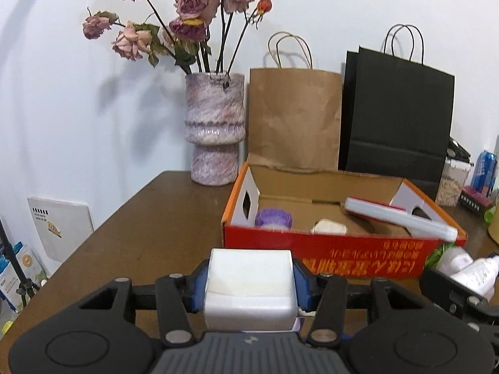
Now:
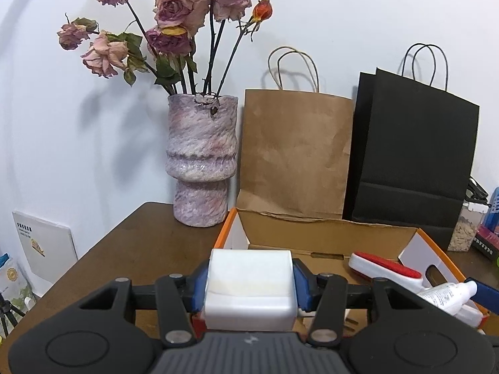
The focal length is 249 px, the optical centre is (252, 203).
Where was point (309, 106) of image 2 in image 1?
[304, 80]
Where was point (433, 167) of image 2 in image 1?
[414, 128]
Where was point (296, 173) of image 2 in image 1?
[296, 135]
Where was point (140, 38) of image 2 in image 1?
[158, 28]
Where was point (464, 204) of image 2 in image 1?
[446, 161]
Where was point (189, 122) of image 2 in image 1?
[205, 95]
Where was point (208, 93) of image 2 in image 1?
[220, 71]
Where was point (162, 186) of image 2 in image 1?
[178, 155]
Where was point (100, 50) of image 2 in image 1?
[130, 37]
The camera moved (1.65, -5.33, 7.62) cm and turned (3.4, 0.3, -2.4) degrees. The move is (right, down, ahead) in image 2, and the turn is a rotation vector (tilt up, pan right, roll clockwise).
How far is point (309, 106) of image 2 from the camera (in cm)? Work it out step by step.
In image 1: (304, 80)
Lens distortion: too large to triangulate
Estimated depth ≈ 40.6 cm
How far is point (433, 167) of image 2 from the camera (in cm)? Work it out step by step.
In image 1: (414, 128)
Lens distortion: too large to triangulate
Estimated depth ≈ 36.0 cm
